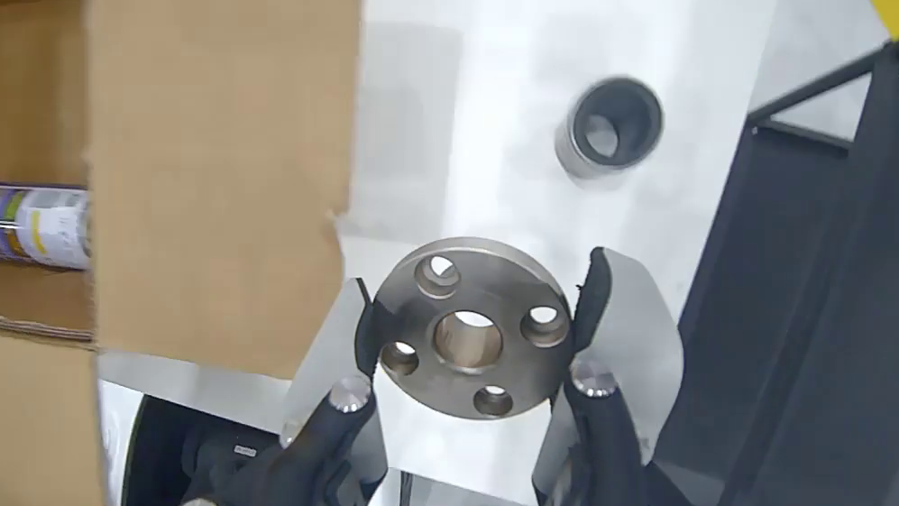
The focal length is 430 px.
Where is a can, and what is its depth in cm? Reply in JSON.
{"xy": [13, 221], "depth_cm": 29.6}
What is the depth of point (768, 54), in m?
0.809
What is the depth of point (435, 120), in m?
0.314
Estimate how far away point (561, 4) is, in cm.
28.8
